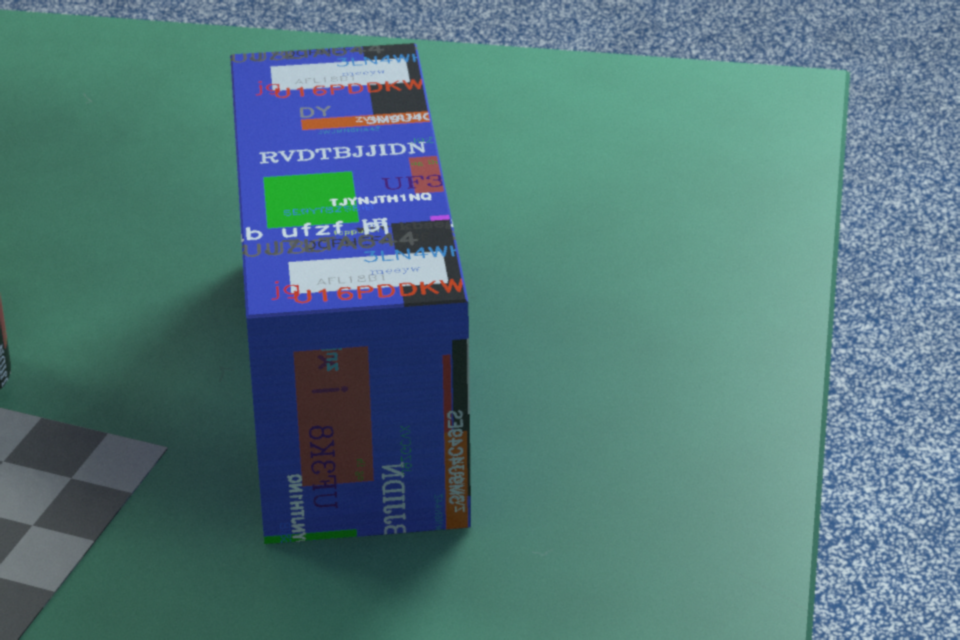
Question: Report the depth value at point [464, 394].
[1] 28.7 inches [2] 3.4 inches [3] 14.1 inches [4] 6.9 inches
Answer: [1]

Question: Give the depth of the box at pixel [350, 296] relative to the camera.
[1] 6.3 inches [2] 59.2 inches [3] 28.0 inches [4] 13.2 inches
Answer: [3]

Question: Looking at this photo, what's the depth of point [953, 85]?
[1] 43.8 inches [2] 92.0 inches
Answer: [2]

